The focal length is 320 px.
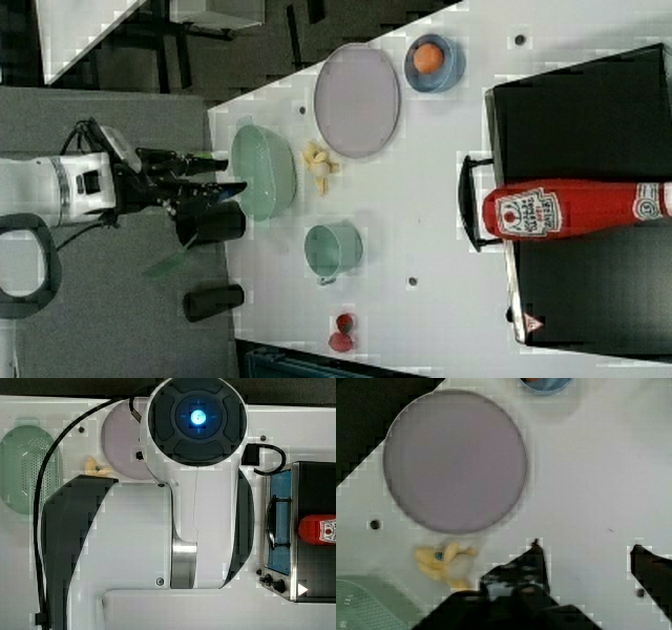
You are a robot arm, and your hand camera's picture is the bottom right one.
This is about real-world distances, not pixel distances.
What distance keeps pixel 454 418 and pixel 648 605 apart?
428 mm

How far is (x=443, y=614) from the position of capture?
9.6cm

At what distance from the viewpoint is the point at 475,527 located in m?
0.515

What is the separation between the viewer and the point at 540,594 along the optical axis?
10.7 centimetres

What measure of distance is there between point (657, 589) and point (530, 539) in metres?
0.374

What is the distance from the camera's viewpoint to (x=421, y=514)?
52.0 cm

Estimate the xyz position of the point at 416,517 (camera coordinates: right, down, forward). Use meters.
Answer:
(-0.136, 0.021, 0.519)

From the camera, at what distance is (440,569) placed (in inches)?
20.76

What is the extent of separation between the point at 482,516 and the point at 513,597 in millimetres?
410

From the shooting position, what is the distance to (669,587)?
136 millimetres

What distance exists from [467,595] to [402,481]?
0.445 metres

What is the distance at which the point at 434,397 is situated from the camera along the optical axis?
0.516 m

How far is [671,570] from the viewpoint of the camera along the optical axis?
135 mm

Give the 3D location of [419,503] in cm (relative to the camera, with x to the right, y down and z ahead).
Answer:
(-13.2, -0.1, 52.1)

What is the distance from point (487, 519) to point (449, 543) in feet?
0.244

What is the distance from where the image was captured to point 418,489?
52.2cm

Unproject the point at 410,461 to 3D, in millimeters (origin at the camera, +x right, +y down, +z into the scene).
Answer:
(-145, -67, 522)

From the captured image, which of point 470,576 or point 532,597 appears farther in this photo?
point 470,576

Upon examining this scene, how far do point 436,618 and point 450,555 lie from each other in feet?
1.440

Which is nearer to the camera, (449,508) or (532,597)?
(532,597)
